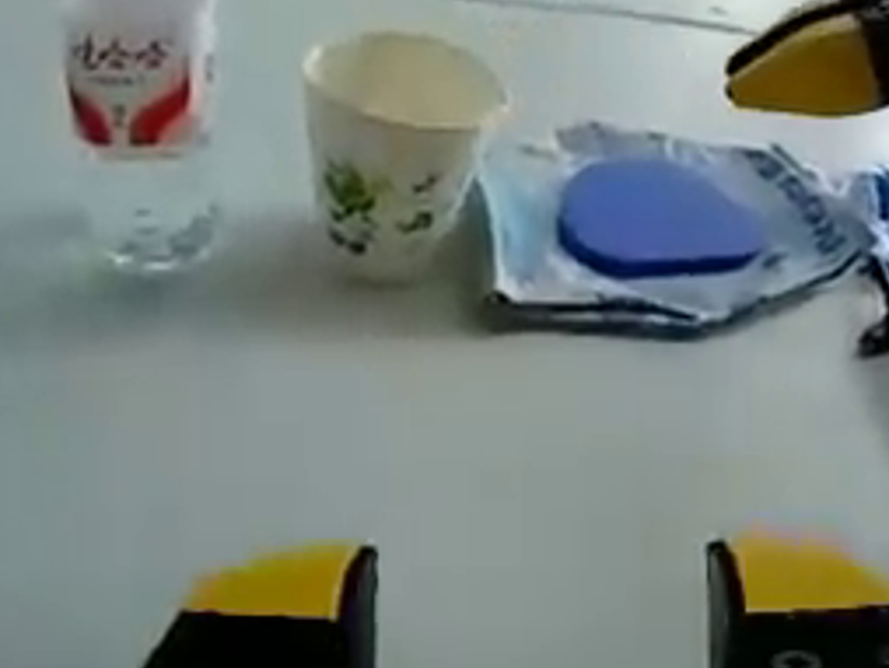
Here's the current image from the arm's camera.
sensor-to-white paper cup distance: 24.5 centimeters
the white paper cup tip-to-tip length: 9.4 centimeters
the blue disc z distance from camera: 34.5 centimeters
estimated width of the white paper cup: 5.9 centimeters
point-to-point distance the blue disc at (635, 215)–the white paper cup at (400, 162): 13.6 centimeters
